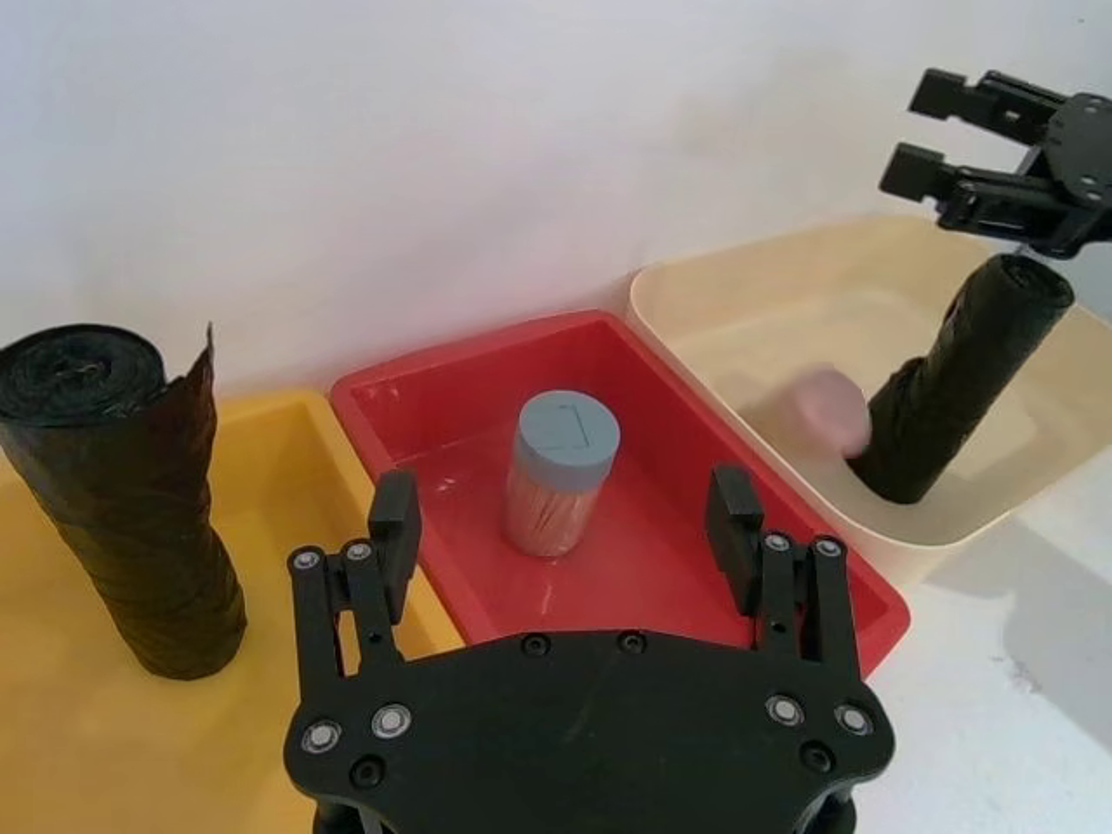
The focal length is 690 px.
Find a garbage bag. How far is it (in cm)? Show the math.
Position in the image: (956, 374)
Edges: (929, 354), (993, 404)
Span in the image = √((993 - 929)² + (404 - 354)²) = 81 px
Physical span ≈ 4.8 cm
Distance = focal length × physical span / span in the image = 690 × 4.8 / 81 = 40.9 cm
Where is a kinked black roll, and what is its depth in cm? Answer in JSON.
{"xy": [131, 506], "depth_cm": 21.1}
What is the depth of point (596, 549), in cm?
39.3
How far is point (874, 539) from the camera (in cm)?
34.0
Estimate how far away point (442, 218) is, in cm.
34.6
